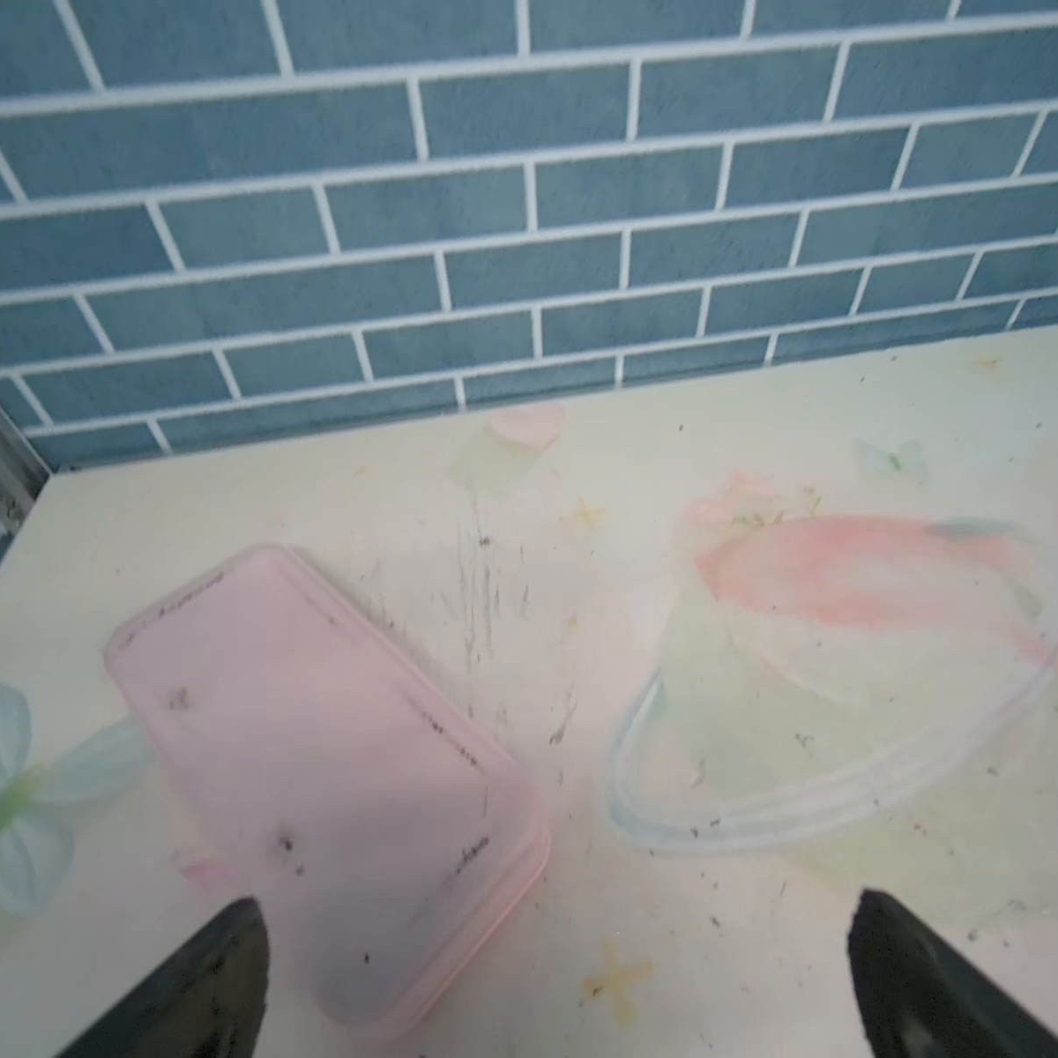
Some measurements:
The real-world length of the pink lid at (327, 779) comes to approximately 0.202 m.
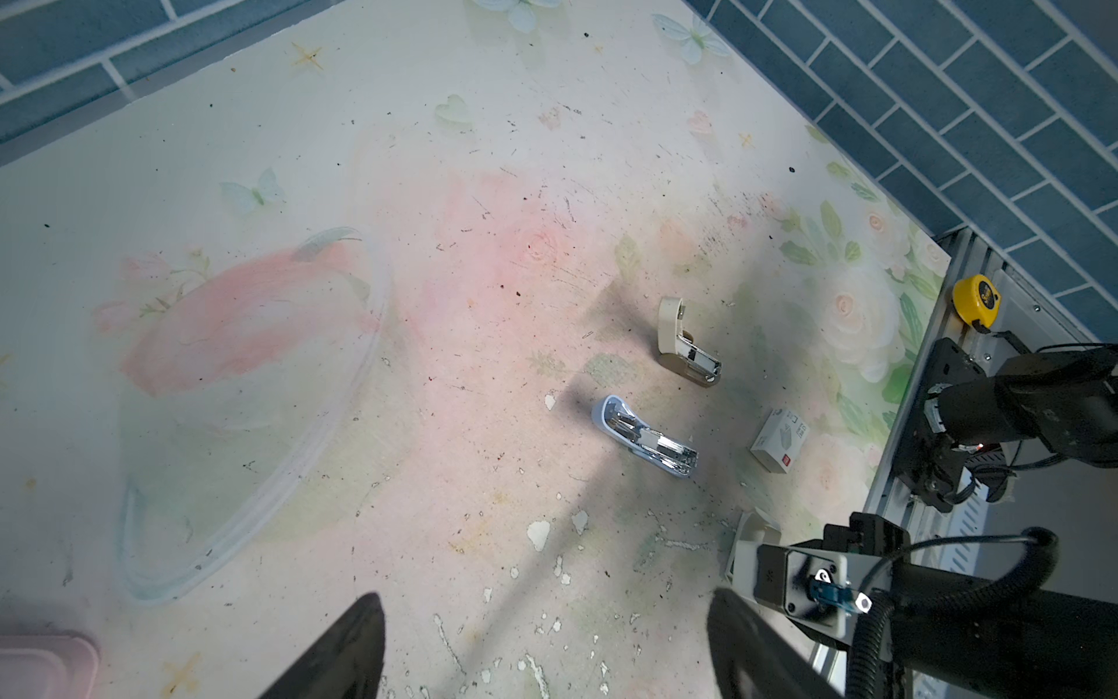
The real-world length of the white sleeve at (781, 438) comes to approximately 0.058 m.
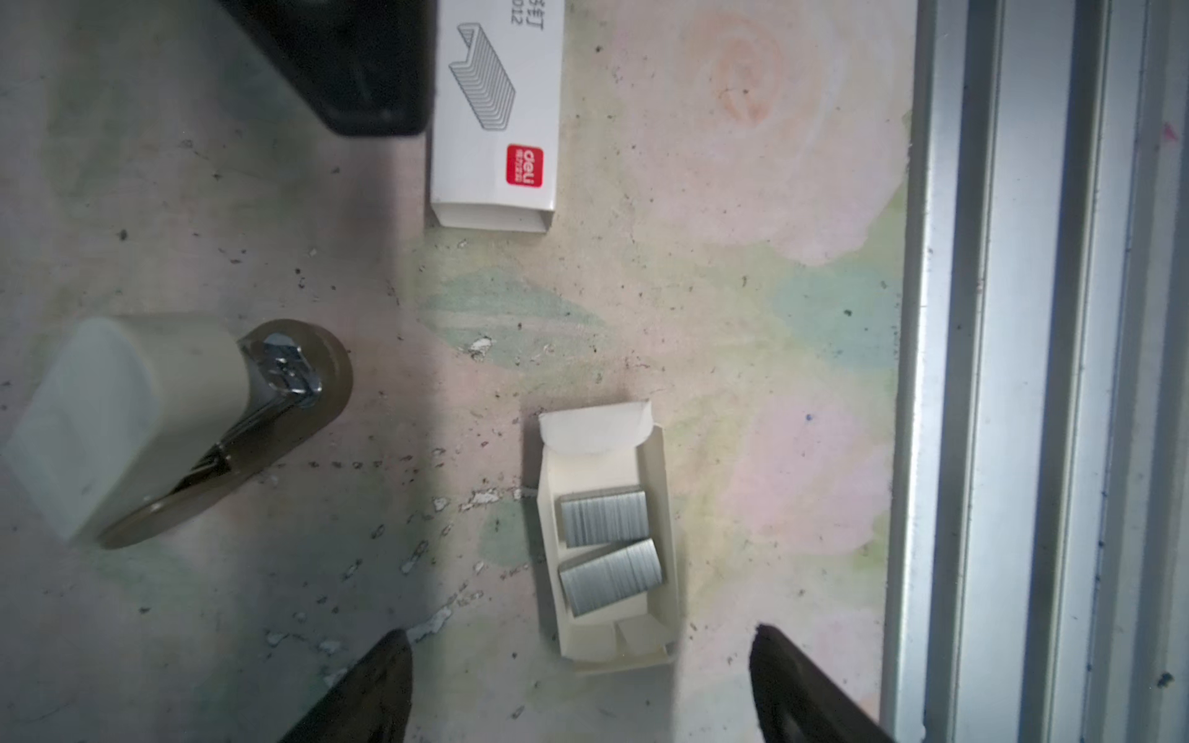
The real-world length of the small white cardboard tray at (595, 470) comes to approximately 0.065 m.
